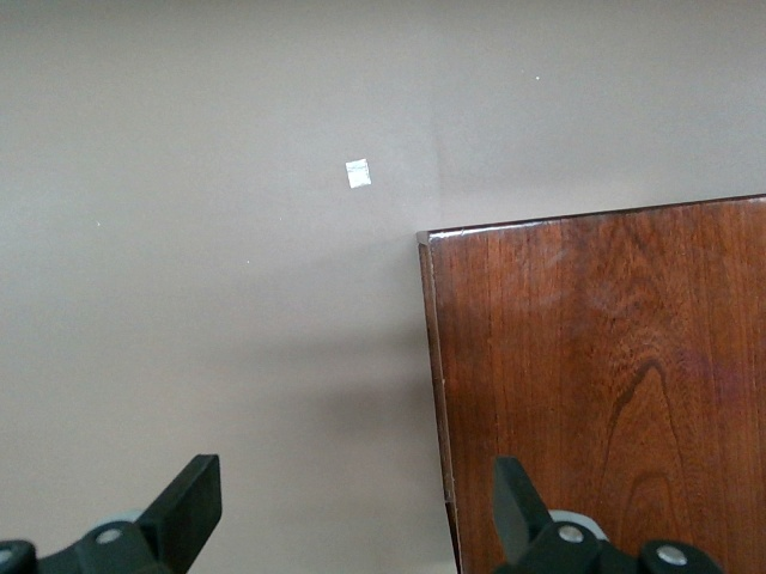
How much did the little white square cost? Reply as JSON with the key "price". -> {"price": "can't tell from the photo"}
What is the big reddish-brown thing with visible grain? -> It's a polished wooden panel or piece of furniture with a straight-edged corner.
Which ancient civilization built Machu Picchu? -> Machu Picchu was built by the Inca in the 15th century.
What's the z-distance of the wooden box @ x=597, y=383 from the camera? -> 346 mm
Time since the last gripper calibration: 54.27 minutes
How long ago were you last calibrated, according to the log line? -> The last gripper calibration was 54.27 minutes ago.
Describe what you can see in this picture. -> My two dark gripper fingers are at the bottom of the view, with a glossy brown wooden piece on the right and a plain greyish surface that has a small white square on it.
